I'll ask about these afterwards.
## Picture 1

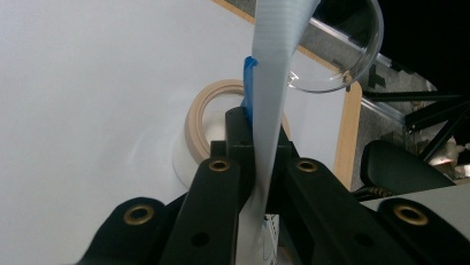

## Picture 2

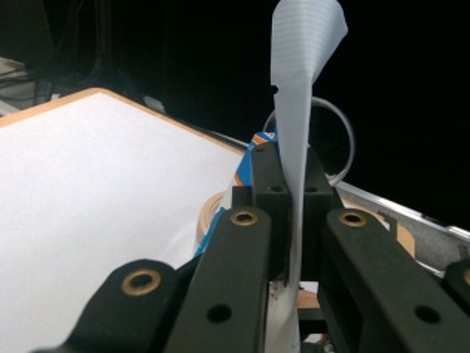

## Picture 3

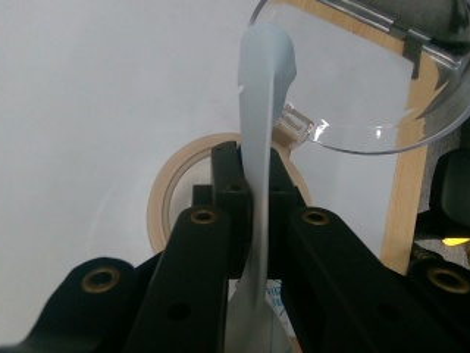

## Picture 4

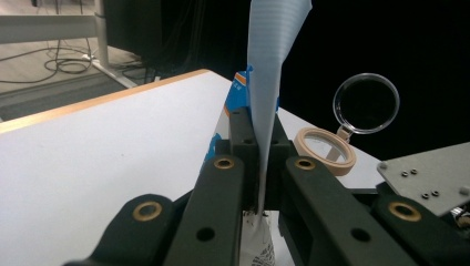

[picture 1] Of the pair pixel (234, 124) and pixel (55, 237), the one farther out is pixel (55, 237).
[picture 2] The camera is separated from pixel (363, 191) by 147 cm.
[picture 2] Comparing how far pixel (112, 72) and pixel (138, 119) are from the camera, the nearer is pixel (138, 119).
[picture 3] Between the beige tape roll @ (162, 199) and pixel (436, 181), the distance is 33 cm.
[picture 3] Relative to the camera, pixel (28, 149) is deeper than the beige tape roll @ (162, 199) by 7 cm.
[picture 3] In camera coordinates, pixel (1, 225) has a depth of 21 cm.
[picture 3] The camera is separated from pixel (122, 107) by 24 cm.
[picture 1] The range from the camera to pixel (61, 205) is 21 cm.
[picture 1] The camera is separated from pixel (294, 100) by 35 cm.
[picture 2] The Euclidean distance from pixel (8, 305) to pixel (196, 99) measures 134 cm.
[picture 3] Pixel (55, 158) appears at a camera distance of 22 cm.
